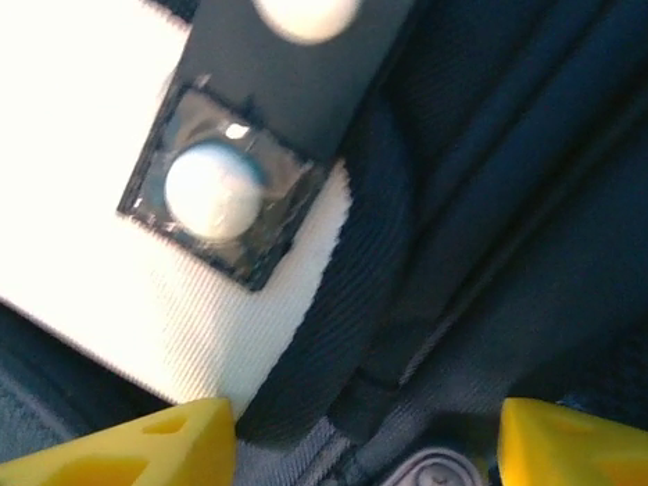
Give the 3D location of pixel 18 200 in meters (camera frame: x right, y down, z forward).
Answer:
(-0.051, -0.007, 0.093)

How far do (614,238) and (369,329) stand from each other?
0.038m

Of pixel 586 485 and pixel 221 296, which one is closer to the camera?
pixel 586 485

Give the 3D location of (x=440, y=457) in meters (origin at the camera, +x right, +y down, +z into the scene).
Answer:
(0.020, 0.036, 0.091)

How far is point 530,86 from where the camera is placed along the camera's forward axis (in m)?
0.071

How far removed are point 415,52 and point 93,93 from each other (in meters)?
0.048

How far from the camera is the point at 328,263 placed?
8.2 cm

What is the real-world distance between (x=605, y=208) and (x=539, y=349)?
23mm

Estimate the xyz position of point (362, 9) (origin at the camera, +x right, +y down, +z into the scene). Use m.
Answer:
(0.005, -0.028, 0.064)

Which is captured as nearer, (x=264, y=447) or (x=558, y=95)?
(x=558, y=95)

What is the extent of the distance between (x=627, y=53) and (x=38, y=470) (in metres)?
0.091

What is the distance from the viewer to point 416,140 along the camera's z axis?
0.077 m

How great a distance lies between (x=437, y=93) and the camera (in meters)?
0.074

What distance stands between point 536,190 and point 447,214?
0.013 meters

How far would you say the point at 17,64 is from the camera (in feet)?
0.276

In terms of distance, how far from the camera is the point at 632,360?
0.081 meters

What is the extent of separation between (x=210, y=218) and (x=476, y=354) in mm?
46

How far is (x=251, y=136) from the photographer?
0.075 meters

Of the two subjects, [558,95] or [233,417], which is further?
[233,417]

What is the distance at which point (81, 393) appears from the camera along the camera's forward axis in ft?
0.352

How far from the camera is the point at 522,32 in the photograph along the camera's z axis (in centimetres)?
6.9
